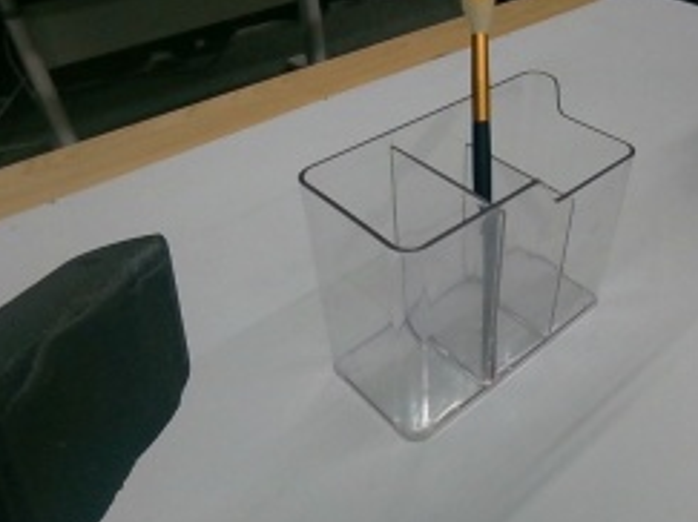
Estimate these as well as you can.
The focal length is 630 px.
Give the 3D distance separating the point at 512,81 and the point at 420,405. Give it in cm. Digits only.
14.5

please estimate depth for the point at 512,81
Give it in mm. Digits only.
269

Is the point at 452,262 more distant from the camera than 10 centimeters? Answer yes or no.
Yes

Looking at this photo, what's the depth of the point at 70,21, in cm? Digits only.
165.7

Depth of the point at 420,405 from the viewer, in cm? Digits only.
23.9

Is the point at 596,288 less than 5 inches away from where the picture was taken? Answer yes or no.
No

